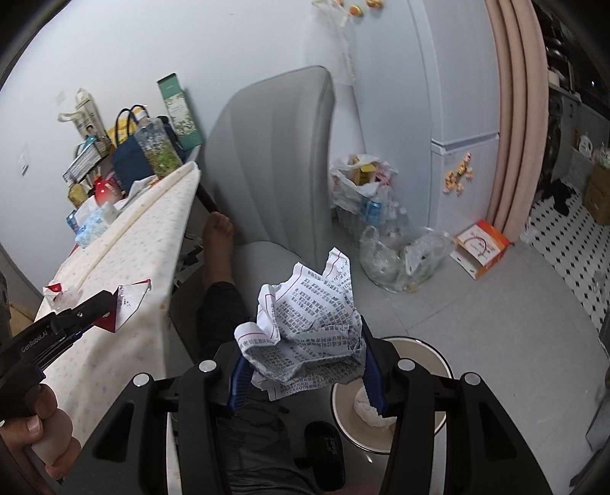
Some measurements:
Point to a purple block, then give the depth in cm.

I don't see a purple block.

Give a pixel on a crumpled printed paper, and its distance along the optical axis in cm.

(305, 331), 9.4 centimetres

